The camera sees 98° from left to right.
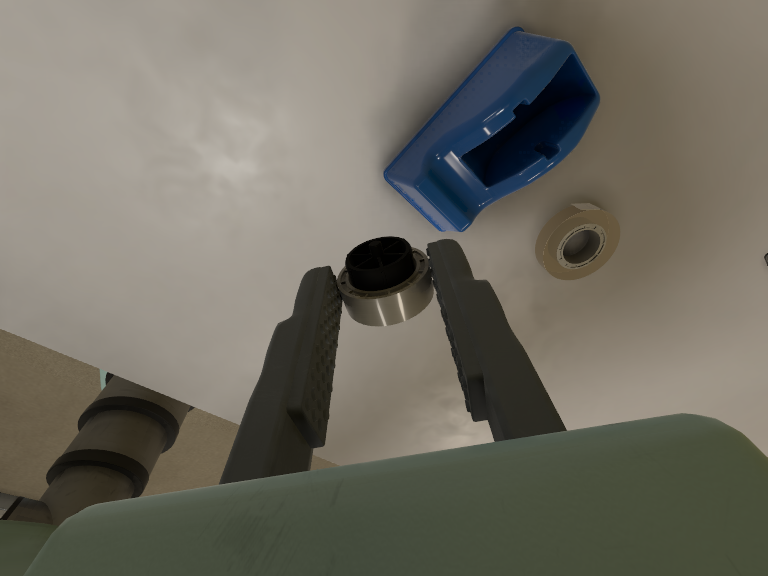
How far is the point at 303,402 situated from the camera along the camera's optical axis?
0.073 meters

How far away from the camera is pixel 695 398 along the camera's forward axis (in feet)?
1.171

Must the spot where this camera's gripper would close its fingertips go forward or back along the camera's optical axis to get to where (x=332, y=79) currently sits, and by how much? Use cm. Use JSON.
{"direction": "forward", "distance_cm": 3.9}

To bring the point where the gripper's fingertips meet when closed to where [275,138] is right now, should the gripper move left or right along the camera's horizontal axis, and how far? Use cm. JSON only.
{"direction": "left", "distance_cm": 5.9}

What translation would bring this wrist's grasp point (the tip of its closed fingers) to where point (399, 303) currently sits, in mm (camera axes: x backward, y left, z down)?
(25, -6, 19)

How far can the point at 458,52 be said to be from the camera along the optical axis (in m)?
0.172

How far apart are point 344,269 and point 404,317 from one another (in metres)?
0.032

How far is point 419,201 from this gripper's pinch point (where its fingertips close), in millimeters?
68

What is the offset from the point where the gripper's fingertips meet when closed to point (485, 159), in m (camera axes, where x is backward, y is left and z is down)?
(-0.053, -0.058, -0.058)

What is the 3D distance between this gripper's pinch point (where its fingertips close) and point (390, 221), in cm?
8.9

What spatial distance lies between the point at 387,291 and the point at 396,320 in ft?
0.036

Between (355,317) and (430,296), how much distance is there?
1.09 inches

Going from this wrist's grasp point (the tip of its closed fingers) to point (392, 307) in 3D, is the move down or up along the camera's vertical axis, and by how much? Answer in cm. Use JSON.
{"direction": "down", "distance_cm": 2.0}

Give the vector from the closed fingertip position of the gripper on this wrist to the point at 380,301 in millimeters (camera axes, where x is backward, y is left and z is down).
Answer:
(26, 0, 18)

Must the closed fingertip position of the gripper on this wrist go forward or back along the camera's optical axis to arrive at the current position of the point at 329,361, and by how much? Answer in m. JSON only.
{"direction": "back", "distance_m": 0.038}

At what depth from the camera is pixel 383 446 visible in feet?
1.146

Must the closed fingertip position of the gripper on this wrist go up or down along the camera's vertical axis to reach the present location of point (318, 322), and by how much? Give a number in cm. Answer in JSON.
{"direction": "down", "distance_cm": 2.4}

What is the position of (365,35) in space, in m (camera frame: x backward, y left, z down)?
(-0.165, 0.009, -0.125)

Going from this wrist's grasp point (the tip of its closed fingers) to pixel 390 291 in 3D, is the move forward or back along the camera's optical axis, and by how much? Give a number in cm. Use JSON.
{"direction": "back", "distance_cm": 2.4}

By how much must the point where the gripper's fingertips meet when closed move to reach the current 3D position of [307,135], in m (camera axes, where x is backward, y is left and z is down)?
(-0.052, 0.042, -0.071)
